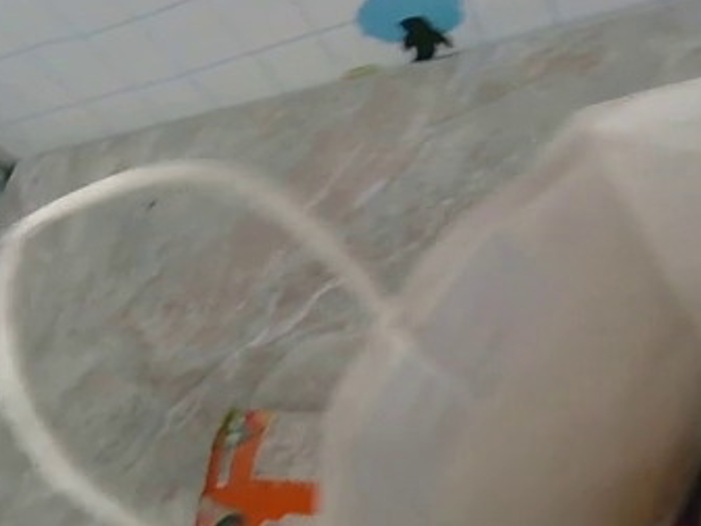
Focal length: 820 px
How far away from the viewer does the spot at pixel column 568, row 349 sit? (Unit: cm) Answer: 26.9cm
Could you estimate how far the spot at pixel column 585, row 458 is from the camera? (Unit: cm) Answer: 29.1cm
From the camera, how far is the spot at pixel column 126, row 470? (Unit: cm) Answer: 60.6cm
